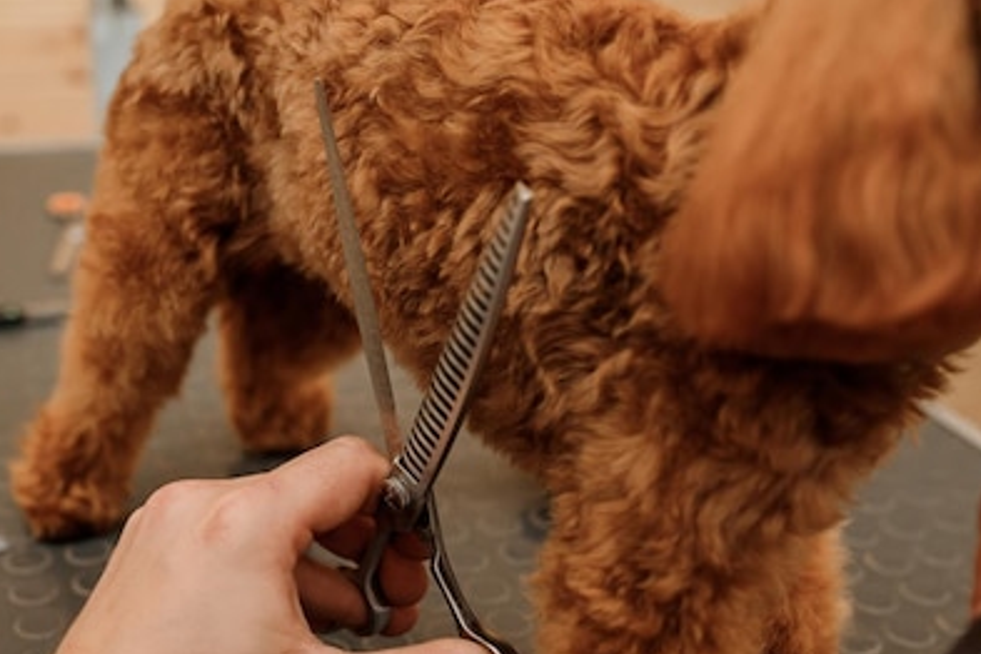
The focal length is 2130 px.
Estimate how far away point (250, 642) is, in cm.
44.8
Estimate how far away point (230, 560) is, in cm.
45.0
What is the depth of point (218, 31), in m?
0.58
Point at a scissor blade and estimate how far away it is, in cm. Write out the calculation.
Pixel: (360, 275)
Endpoints: (315, 81), (395, 455)
Apparent span = √((395 − 315)² + (455 − 81)²) = 382 px
Physical span ≈ 9.0 cm
Distance from the camera = focal length × physical span / apparent span = 2130 × 9.0 / 382 = 50.2 cm
